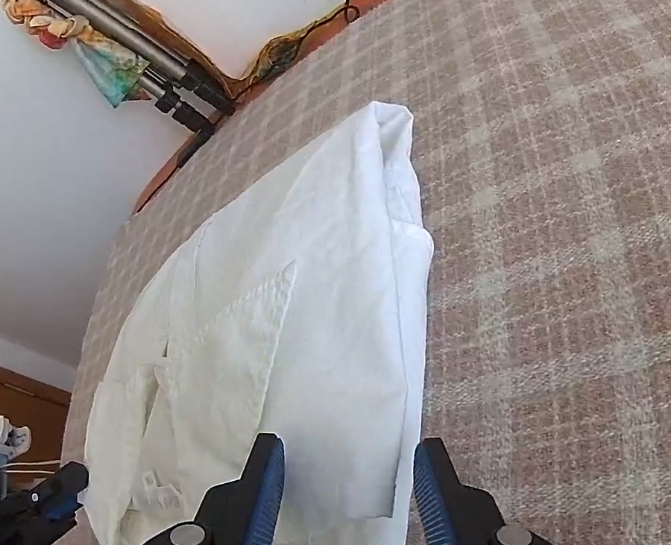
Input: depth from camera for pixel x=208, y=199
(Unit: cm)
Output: 41.1 cm.
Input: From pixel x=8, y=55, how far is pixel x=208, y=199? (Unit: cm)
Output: 40.5 cm.
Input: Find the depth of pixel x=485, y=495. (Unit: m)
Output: 0.085 m.
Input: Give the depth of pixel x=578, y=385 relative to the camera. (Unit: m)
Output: 0.121 m.
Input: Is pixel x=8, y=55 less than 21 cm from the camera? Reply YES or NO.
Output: NO.
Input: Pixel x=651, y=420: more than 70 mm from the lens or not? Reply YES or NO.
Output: YES.
